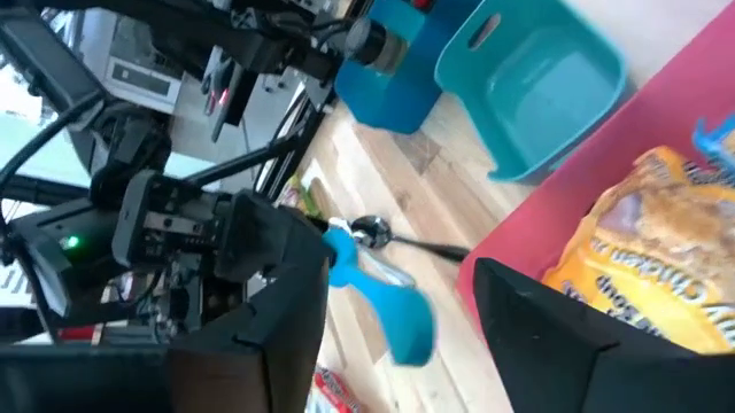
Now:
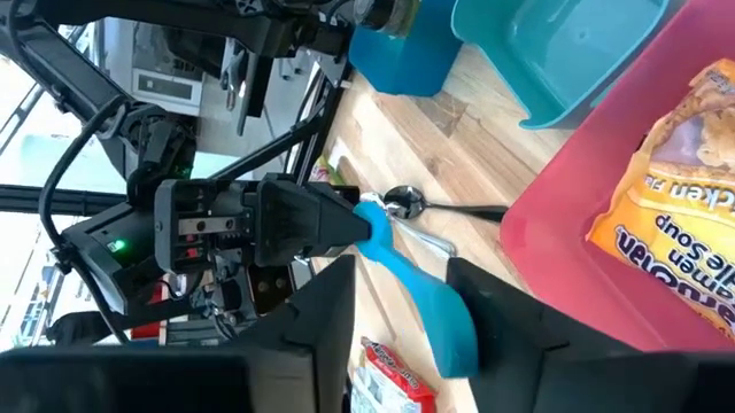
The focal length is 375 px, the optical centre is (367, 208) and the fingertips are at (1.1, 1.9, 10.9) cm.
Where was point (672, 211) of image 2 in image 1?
[612, 273]
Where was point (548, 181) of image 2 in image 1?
[509, 230]
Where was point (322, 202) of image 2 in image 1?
[292, 221]
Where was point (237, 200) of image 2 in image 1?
[208, 207]
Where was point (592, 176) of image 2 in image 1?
[546, 231]
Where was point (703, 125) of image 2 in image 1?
[641, 201]
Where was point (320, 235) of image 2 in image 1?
[286, 254]
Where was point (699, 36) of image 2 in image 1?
[645, 122]
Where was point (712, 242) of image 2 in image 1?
[642, 306]
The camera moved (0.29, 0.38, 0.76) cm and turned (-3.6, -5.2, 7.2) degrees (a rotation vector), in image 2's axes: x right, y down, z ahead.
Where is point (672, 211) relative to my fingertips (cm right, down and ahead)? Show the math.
Match in image 1: (612, 273)
Lens distortion: small
Without the rotation = (612, 273) rotated by (3.6, 5.2, -7.2) degrees = (667, 217)
Shift in y = 217 − 211 = 6 px, too small to triangulate
Depth by eye ≈ 18.3 cm
Right of the camera ≈ 15.1 cm
Down from the camera ≈ 0.2 cm
Offset = (right, down, depth) − fingertips = (15.1, 0.2, 18.3) − (1.1, 1.9, 10.9) = (14.0, -1.7, 7.4) cm
Would closing now pinch that exact spot? no
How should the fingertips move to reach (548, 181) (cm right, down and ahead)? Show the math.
Match in image 1: (509, 230)
Lens distortion: small
Without the rotation = (509, 230) rotated by (3.6, 5.2, -7.2) degrees = (550, 186)
Shift in y = 186 − 181 = 5 px, too small to triangulate
Depth by eye ≈ 22.3 cm
Right of the camera = (x − centre x) × depth ÷ focal length = (548 − 367) × 22.3 ÷ 375 = 10.8 cm
Down from the camera = (y − centre y) × depth ÷ focal length = (181 − 208) × 22.3 ÷ 375 = -1.6 cm
Offset = (right, down, depth) − fingertips = (10.8, -1.6, 22.3) − (1.1, 1.9, 10.9) = (9.7, -3.5, 11.4) cm
Would closing now pinch that exact spot? no
